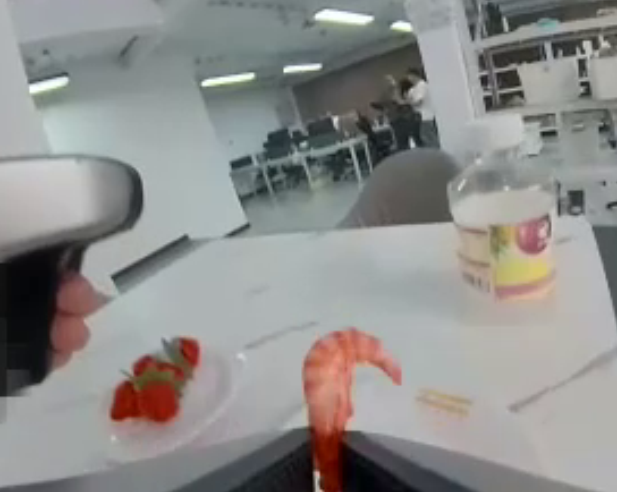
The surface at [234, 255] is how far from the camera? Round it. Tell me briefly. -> Roughly 2 feet from the viewpoint.
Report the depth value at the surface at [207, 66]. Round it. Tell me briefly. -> Estimated at 17 feet.
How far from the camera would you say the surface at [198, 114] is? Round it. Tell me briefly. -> About 16 feet.
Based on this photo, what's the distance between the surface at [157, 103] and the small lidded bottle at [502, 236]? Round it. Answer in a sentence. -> I'd say 16 feet.
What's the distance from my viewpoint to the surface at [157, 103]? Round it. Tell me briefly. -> Around 14 feet.
